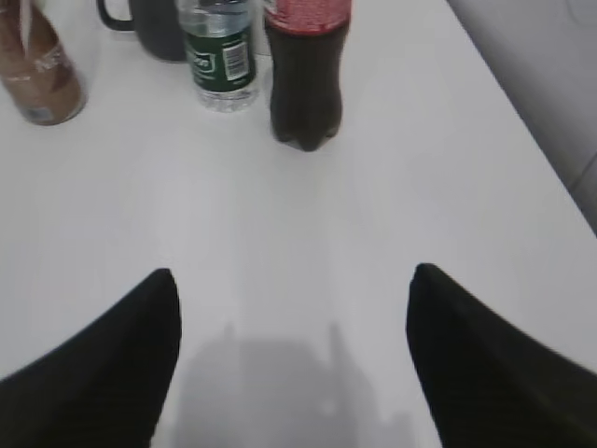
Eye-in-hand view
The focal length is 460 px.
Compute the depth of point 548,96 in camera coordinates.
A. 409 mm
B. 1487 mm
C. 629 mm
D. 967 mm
A
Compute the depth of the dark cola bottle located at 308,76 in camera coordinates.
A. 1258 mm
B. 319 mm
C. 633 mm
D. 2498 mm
B
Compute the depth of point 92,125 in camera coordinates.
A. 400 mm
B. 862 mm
A
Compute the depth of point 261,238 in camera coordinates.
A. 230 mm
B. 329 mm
B
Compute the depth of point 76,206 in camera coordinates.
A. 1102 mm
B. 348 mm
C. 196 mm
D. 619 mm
B
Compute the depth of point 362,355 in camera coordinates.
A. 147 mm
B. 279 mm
B
